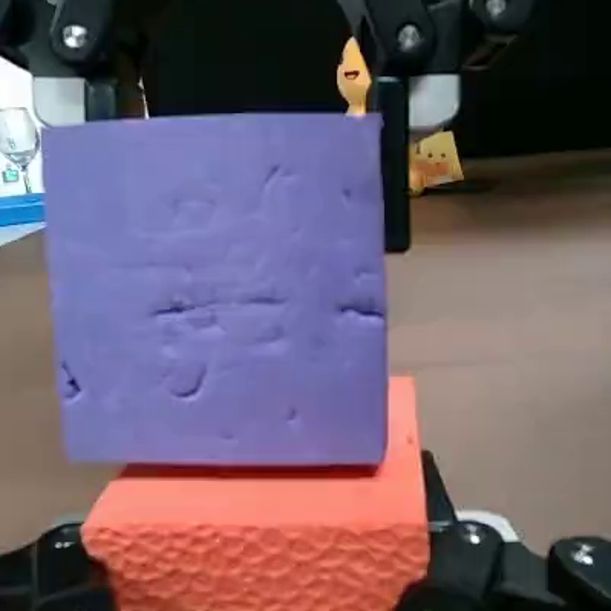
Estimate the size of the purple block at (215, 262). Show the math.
Real size ≈ 5.6 cm
Edges: (210, 117), (222, 465)
Size in pixels = √((222 − 210)² + (465 − 117)²) = 348 px
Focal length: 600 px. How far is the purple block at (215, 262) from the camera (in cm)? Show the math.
Depth = focal length × real size ÷ size in pixels = 600 × 5.6 ÷ 348 = 9.7 cm
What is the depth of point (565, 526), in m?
0.18
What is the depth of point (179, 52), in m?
1.26
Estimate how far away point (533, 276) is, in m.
0.43
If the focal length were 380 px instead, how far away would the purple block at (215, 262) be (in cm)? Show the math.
Depth = focal length × real size ÷ size in pixels = 380 × 5.6 ÷ 348 = 6.1 cm
